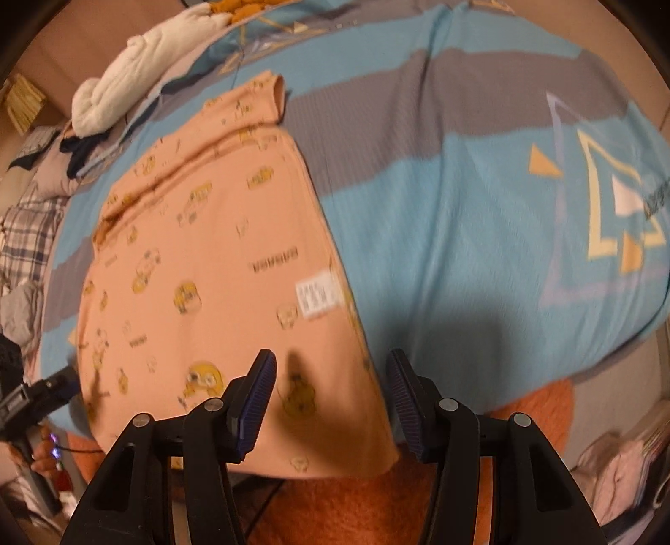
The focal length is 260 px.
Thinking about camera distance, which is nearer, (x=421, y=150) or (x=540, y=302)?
(x=540, y=302)

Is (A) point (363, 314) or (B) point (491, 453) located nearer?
(B) point (491, 453)

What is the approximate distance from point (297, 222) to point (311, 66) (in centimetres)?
27.3

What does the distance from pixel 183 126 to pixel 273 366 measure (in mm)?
419

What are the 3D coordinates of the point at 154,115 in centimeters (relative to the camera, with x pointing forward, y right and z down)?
(44.4, -44.4, -40.2)

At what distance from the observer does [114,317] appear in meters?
0.199

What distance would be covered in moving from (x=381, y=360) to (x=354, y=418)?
0.033m

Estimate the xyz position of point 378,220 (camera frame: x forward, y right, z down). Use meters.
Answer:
(0.148, 0.025, -0.030)

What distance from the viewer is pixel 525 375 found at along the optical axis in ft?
0.320

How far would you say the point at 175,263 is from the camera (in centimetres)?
19.0

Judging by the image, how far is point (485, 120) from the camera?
155mm

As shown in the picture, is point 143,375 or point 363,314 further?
point 143,375

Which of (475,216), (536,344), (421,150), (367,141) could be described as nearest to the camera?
(536,344)

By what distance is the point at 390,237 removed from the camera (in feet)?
0.466

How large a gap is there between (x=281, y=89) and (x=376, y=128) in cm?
14.2

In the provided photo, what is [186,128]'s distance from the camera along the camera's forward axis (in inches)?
12.11

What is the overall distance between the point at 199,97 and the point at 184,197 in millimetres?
324

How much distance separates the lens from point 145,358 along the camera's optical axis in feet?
0.545

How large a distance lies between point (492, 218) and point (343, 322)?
104 millimetres

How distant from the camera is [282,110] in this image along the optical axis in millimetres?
230

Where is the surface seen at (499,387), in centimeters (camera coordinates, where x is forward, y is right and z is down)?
(10.0, 8.1, 5.5)

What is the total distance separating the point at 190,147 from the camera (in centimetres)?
26.7

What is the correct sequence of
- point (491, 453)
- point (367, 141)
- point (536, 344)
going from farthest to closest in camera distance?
point (367, 141) → point (536, 344) → point (491, 453)
